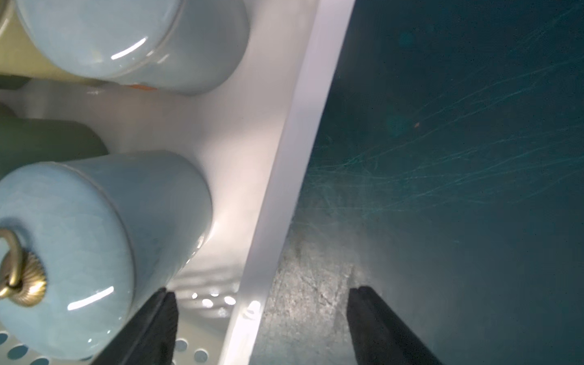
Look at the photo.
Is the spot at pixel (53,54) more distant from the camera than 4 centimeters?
Yes
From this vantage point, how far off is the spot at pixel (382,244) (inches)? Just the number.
7
